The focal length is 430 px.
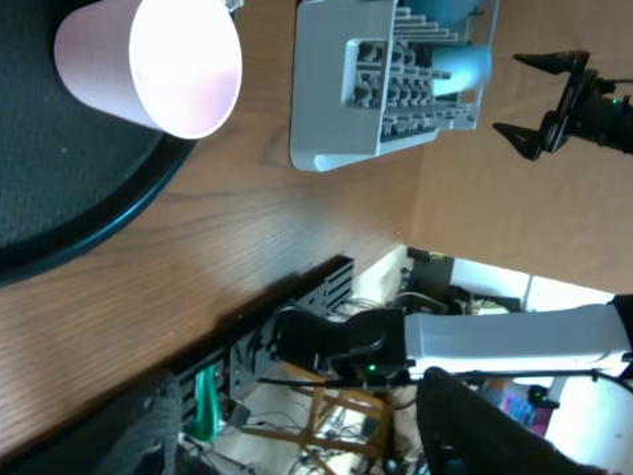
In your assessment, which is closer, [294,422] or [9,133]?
[9,133]

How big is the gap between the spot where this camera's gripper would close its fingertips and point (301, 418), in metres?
2.71

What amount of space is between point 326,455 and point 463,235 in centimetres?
211.8

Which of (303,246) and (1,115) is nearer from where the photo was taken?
(1,115)

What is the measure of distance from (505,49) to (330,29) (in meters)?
0.53

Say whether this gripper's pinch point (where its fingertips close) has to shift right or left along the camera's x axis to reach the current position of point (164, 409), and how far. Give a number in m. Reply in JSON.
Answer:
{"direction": "left", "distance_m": 0.025}

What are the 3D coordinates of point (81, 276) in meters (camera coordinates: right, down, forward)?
(-0.161, 0.027, 0.285)

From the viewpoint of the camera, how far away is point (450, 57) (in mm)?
650

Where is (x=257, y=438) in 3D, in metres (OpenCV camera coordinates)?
(-0.315, 1.071, 2.261)

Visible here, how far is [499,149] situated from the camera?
2.792 feet

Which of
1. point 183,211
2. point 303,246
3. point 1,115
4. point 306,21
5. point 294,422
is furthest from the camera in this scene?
point 294,422

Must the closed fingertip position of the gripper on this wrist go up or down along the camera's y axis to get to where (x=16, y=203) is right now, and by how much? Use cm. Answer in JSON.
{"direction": "up", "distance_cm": 5.3}

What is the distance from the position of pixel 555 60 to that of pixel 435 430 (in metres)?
0.60

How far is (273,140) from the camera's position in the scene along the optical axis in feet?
1.45

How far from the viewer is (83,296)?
29.0 centimetres

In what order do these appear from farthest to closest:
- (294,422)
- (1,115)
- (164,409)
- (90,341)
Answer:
(294,422)
(90,341)
(1,115)
(164,409)

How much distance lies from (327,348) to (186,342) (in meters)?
0.15

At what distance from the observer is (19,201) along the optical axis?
0.23 metres

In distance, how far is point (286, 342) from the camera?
483mm

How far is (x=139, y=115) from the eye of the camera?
21.0 centimetres

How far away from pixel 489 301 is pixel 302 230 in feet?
11.03

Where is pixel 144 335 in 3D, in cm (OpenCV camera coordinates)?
(-14.3, 8.2, 35.0)

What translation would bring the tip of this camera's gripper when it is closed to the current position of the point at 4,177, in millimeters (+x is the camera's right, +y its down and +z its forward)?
(-166, -67, 130)

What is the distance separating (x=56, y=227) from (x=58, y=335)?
3.07 inches

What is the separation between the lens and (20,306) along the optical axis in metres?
0.25

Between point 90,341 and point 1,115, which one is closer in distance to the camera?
point 1,115

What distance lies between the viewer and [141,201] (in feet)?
0.96
